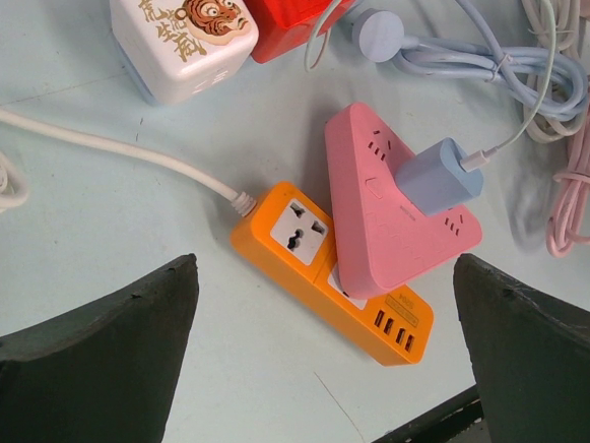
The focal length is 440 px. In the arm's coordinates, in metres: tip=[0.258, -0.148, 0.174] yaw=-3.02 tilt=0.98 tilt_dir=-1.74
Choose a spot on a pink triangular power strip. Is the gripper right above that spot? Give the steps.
Pink triangular power strip: at (394, 242)
Spot straight below the gripper: (242, 250)
Offset right in the picture ~ 0.094 m
Offset up in the picture ~ 0.005 m
Picture right, in the arm's axes = (cos(yaw), sin(yaw)) = (cos(-3.02), sin(-3.02)) = (-0.993, -0.121)
Picture up, in the arm's axes = (-sin(yaw), cos(yaw)) = (0.121, -0.993)
Move = offset right * picture right + offset up * picture up = 0.094 * (-0.993, -0.121) + 0.005 * (0.121, -0.993) = (-0.093, -0.016) m
New position = tip + move = (0.258, -0.148) + (-0.093, -0.016) = (0.165, -0.164) m
Distance to move = sqrt((-0.093)**2 + (-0.016)**2) = 0.094 m
Lined up (within 0.02 m)? 0.094 >= 0.02, so no
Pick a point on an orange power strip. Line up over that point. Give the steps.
Orange power strip: at (283, 239)
Spot straight below the gripper: (242, 250)
Offset right in the picture ~ 0.023 m
Offset up in the picture ~ 0.007 m
Picture right, in the arm's axes = (cos(yaw), sin(yaw)) = (cos(-3.02), sin(-3.02)) = (-0.993, -0.121)
Picture up, in the arm's axes = (-sin(yaw), cos(yaw)) = (0.121, -0.993)
Move = offset right * picture right + offset up * picture up = 0.023 * (-0.993, -0.121) + 0.007 * (0.121, -0.993) = (-0.022, -0.010) m
New position = tip + move = (0.258, -0.148) + (-0.022, -0.010) = (0.236, -0.158) m
Distance to move = sqrt((-0.022)**2 + (-0.010)**2) = 0.024 m
Lined up before the move (within 0.02 m)? 0.024 >= 0.02, so no
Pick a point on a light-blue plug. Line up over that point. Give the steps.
Light-blue plug: at (433, 179)
Spot straight below the gripper: (242, 250)
Offset right in the picture ~ 0.117 m
Offset up in the picture ~ 0.045 m
Picture right, in the arm's axes = (cos(yaw), sin(yaw)) = (cos(-3.02), sin(-3.02)) = (-0.993, -0.121)
Picture up, in the arm's axes = (-sin(yaw), cos(yaw)) = (0.121, -0.993)
Move = offset right * picture right + offset up * picture up = 0.117 * (-0.993, -0.121) + 0.045 * (0.121, -0.993) = (-0.111, -0.059) m
New position = tip + move = (0.258, -0.148) + (-0.111, -0.059) = (0.147, -0.207) m
Distance to move = sqrt((-0.111)**2 + (-0.059)**2) = 0.126 m
Lined up before the move (within 0.02 m)? 0.126 >= 0.02, so no
